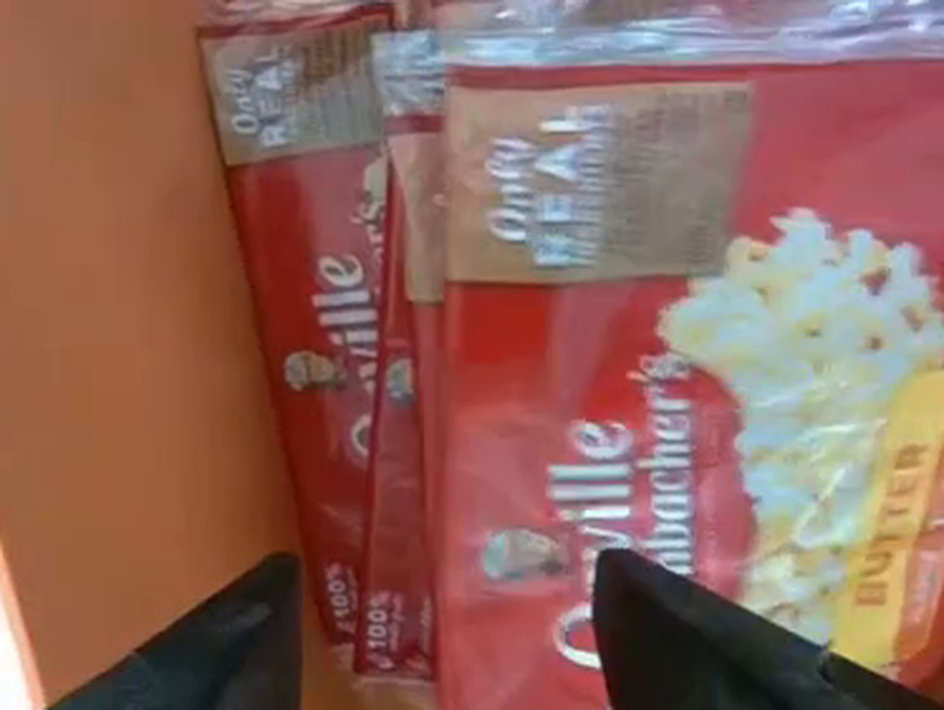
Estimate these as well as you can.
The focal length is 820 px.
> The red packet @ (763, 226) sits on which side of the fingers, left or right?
For the red packet @ (763, 226), it's right.
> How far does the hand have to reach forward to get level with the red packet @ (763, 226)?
Something like 4.5 cm.
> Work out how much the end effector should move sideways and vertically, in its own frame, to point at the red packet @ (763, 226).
It's 5.2 cm to the right and 4.4 cm up.
